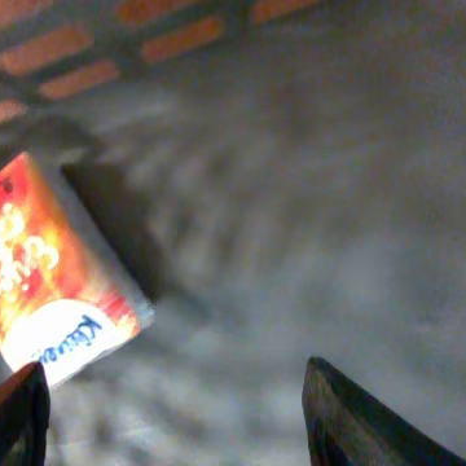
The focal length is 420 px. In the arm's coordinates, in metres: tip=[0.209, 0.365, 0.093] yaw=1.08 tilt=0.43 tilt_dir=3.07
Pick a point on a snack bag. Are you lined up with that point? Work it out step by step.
Snack bag: pixel (61, 304)
Spot straight below the gripper: (219, 292)
Error right in the image ~ -0.067 m
Error up in the image ~ -0.004 m
Image right, in the arm's axes = (cos(yaw), sin(yaw)) = (cos(1.08), sin(1.08)) = (0.471, 0.882)
Image up, in the arm's axes = (-sin(yaw), cos(yaw)) = (-0.882, 0.471)
Move = error right * image right + error up * image up = -0.067 * (0.471, 0.882) + (-0.004) * (-0.882, 0.471) = (-0.028, -0.061) m
Target = tip + move = (0.209, 0.365) + (-0.028, -0.061) = (0.181, 0.304) m
Distance to move = sqrt((-0.028)**2 + (-0.061)**2) = 0.067 m
Lined up (within 0.02 m)? 0.067 >= 0.02, so no
